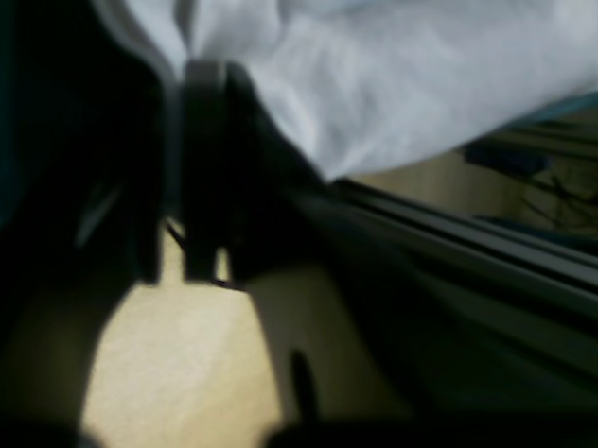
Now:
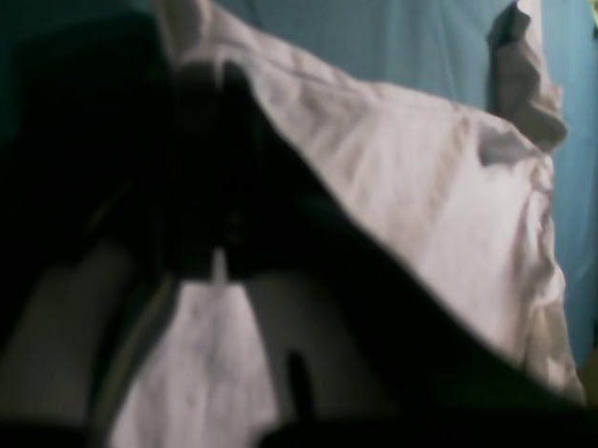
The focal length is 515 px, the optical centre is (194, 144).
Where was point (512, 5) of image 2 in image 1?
out of view
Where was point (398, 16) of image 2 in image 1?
out of view
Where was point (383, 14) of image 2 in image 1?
out of view
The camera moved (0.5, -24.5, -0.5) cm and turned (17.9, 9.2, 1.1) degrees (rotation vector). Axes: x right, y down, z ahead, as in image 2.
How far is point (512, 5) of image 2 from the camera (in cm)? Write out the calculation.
Same point in image 1: out of view, so can't triangulate
Depth ≈ 43.2 cm
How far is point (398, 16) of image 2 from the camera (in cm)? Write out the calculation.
Same point in image 1: out of view, so can't triangulate
Depth ≈ 25.8 cm
